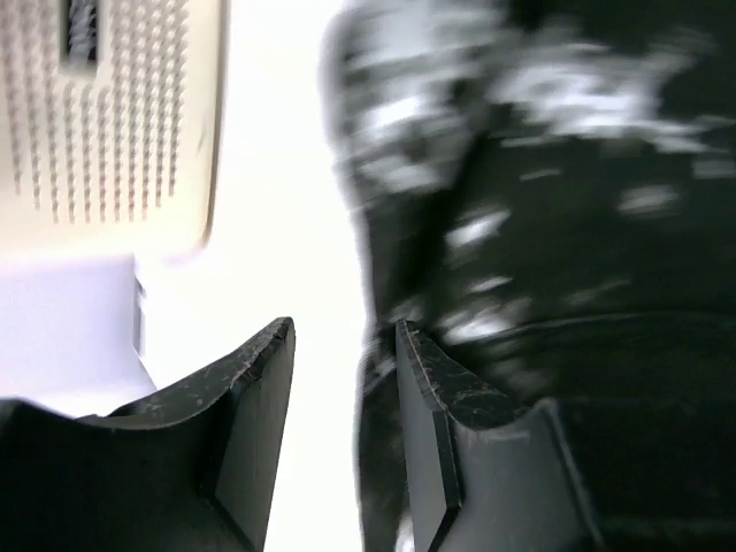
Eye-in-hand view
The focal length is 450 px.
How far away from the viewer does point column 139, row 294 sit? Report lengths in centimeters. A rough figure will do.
62 cm.
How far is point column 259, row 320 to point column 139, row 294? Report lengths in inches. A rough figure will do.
14 in.
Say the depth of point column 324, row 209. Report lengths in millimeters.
273 mm.
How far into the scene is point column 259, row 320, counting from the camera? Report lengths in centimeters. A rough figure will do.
35 cm.
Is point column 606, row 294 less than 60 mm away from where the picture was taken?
No.
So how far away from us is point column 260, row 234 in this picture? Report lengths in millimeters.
338 mm.
